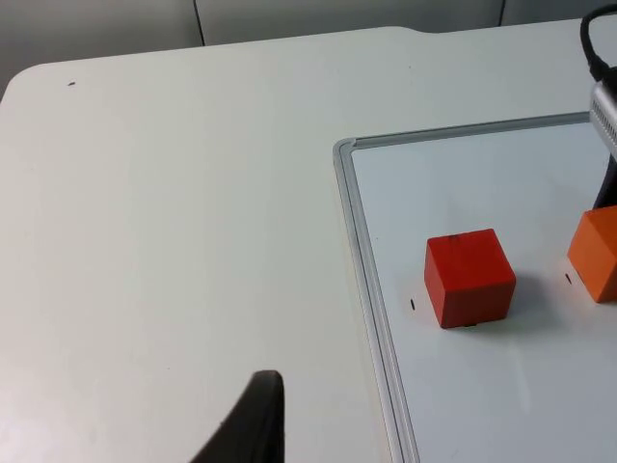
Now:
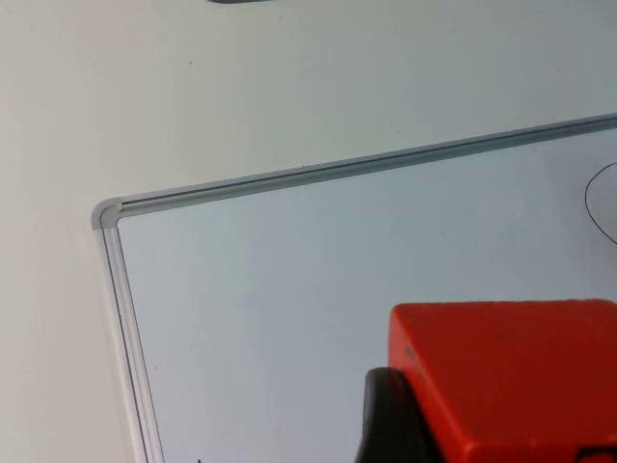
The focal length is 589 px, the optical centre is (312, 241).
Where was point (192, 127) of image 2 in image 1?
[409, 98]
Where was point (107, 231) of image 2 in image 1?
[344, 156]
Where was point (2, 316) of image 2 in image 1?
[268, 201]
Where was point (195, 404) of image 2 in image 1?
[408, 263]
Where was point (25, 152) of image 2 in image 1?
[289, 113]
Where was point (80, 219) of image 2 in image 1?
[324, 150]
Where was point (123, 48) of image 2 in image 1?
[360, 56]
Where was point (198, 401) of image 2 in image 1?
[410, 262]
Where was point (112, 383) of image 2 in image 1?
[343, 246]
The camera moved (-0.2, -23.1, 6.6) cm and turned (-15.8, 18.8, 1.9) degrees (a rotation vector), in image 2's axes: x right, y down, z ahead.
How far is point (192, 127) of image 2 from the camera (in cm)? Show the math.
In image 1: (409, 98)
Lens distortion: small
With the camera's turn undone = (409, 98) rotated by (15.8, -18.8, -1.9) degrees = (204, -93)
Disparity in y = -93 − 127 = -220 px
Pixels from centre = -93 − 241 = -334 px
Depth = (focal length × move down − pixels from centre × move ahead) ÷ disparity = (589 × (-23.1) − (-334) × 6.6) ÷ (-220) = (-13605.9 − (-2204.4)) ÷ (-220) = -11401.5 ÷ (-220) = 51.8 cm
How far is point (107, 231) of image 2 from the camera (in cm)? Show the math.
In image 1: (344, 156)
Lens distortion: small
With the camera's turn undone = (344, 156) rotated by (15.8, -18.8, -1.9) degrees = (133, -28)
Disparity in y = -28 − 231 = -259 px
Pixels from centre = -28 − 241 = -269 px
Depth = (focal length × move down − pixels from centre × move ahead) ÷ disparity = (589 × (-23.1) − (-269) × 6.6) ÷ (-259) = (-13605.9 − (-1775.4)) ÷ (-259) = -11830.5 ÷ (-259) = 45.7 cm
